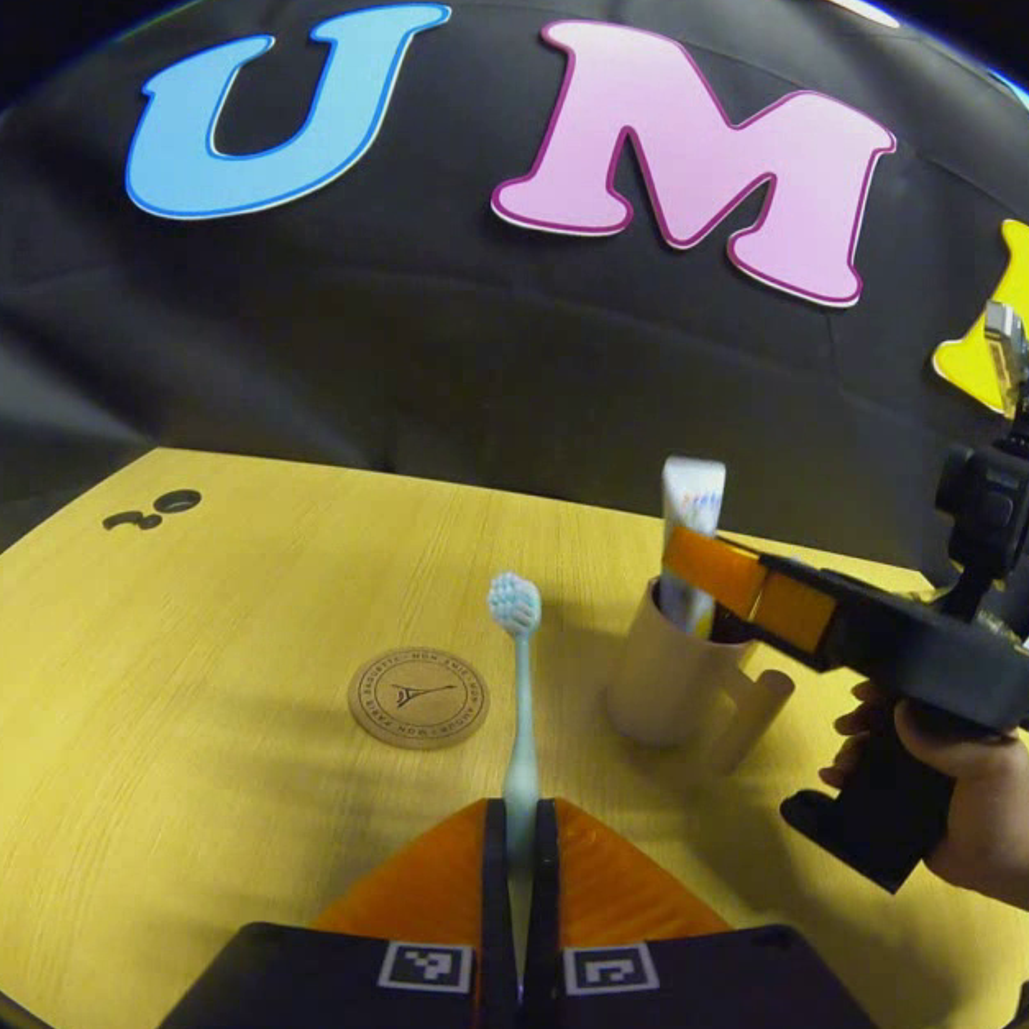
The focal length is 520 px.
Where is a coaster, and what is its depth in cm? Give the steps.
Position in the image: (417, 698)
Opposite edges: (347, 698), (489, 698)
Span in the image = 489 - 347 = 142 px
Real span: about 9.2 cm
Distance = focal length * real span / span in the image = 520 * 9.2 / 142 = 33.7 cm
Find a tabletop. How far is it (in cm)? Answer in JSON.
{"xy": [135, 714], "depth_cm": 25.1}
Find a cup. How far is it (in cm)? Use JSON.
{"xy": [663, 691], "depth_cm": 28.4}
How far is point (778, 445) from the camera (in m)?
0.514
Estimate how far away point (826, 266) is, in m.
0.356
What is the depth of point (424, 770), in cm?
27.5
